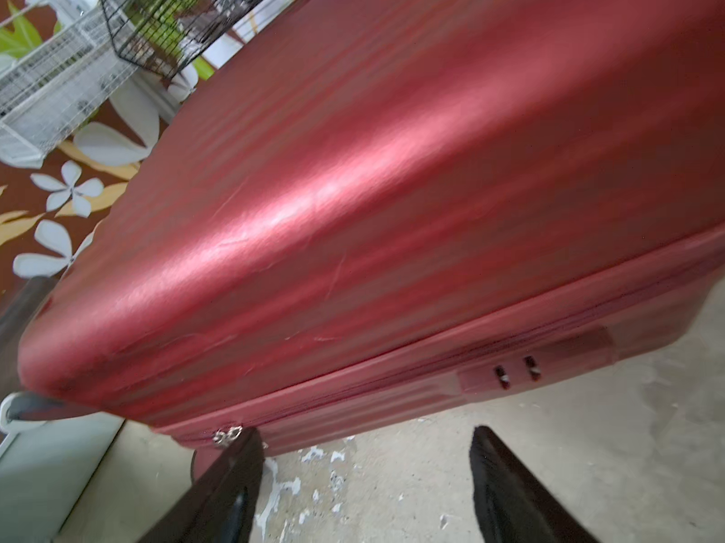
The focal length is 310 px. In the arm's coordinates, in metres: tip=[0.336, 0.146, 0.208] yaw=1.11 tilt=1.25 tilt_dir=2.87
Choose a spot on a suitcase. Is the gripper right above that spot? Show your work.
Suitcase: at (443, 206)
Going straight down, the gripper lands at: (496, 514)
Gap right in the image ~ 0.043 m (measured in the arm's xy plane; from this camera angle, the point appears left of the landing spot)
Gap up in the image ~ 0.059 m
Image right, in the arm's axes = (cos(yaw), sin(yaw)) = (cos(1.11), sin(1.11)) = (0.445, 0.896)
Image up, in the arm's axes = (-sin(yaw), cos(yaw)) = (-0.896, 0.445)
Move = gap right * image right + gap up * image up = 0.043 * (0.445, 0.896) + 0.059 * (-0.896, 0.445) = (-0.034, 0.065) m
Goal = tip + move = (0.336, 0.146) + (-0.034, 0.065) = (0.302, 0.211) m
Length of the move = sqrt((-0.034)**2 + 0.065**2) = 0.073 m
Lined up (within 0.02 m)? 0.073 >= 0.02, so no
